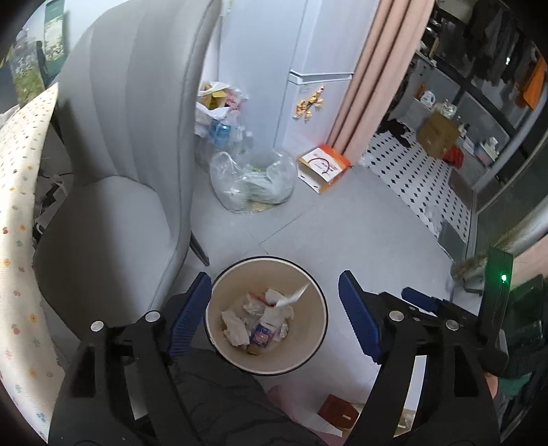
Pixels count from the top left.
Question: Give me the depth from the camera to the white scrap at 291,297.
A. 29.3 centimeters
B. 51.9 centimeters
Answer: B

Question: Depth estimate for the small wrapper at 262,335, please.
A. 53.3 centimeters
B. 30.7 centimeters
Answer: A

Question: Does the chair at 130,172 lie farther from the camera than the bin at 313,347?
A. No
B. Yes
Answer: B

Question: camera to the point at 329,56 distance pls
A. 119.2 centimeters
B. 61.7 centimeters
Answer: B

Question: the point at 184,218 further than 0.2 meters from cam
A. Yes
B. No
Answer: A

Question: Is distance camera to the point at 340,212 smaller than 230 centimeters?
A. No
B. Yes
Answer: B

